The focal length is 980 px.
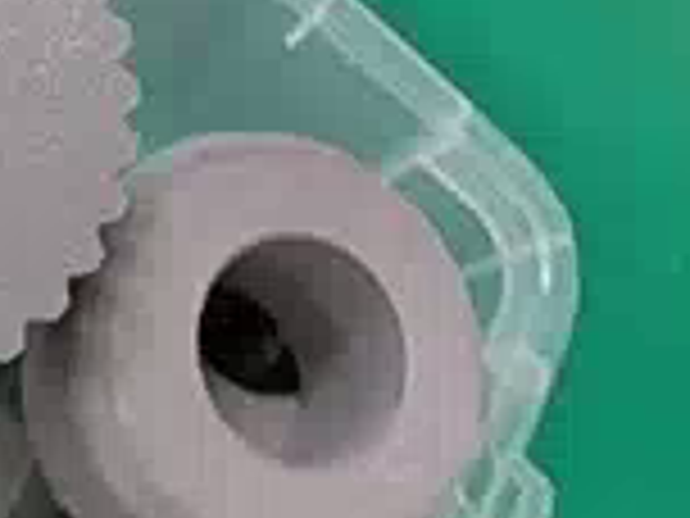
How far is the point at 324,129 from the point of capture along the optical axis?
27.9cm

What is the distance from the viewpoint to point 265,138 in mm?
215

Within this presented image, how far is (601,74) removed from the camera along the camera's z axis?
1.695 feet

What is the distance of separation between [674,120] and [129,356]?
420 millimetres

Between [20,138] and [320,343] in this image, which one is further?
[320,343]

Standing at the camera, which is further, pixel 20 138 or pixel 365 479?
pixel 365 479

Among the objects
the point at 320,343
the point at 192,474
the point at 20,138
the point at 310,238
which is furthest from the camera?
the point at 320,343

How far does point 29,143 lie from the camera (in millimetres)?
151

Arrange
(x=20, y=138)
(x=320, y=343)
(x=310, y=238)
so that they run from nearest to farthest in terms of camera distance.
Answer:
(x=20, y=138) → (x=310, y=238) → (x=320, y=343)

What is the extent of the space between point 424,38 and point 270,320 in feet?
0.806

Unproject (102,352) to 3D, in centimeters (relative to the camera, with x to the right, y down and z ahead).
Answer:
(-4.6, 1.8, 18.5)

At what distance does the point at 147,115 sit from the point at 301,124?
0.187 ft

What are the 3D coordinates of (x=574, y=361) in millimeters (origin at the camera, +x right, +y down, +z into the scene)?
(106, 48, 457)

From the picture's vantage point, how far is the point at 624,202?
50.0 cm

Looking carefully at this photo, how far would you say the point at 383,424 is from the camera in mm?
215

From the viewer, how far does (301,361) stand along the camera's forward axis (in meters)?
0.259

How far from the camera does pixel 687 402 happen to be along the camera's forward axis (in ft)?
1.593

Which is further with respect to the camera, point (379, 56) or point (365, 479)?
point (379, 56)

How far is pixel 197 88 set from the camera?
0.289m

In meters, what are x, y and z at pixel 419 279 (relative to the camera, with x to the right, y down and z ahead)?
(0.017, 0.005, 0.227)

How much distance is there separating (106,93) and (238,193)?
0.171 ft
